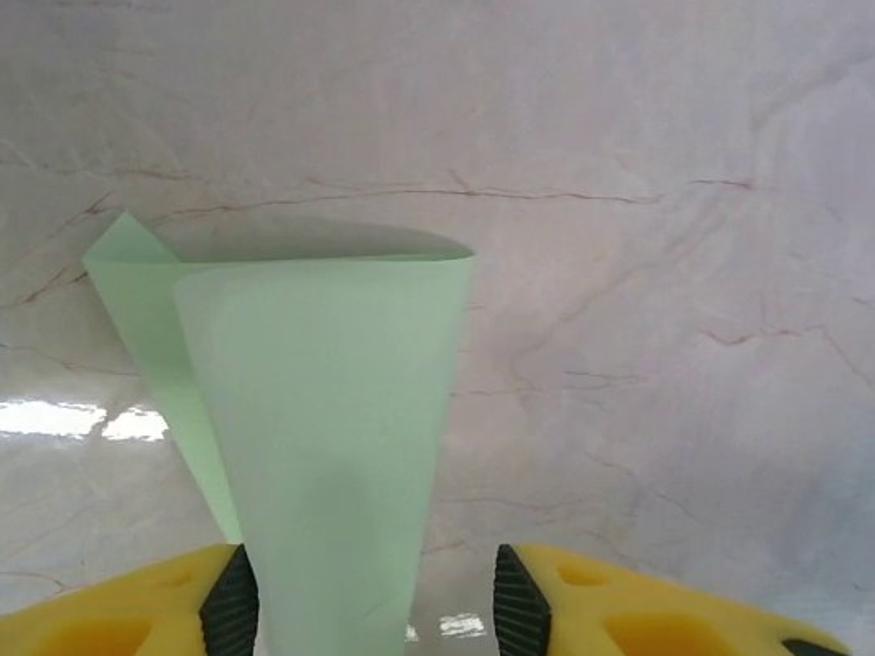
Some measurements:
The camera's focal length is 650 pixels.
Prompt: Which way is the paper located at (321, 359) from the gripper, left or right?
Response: left

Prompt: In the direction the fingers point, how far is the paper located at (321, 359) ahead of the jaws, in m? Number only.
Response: 0.06

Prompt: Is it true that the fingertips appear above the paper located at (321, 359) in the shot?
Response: no

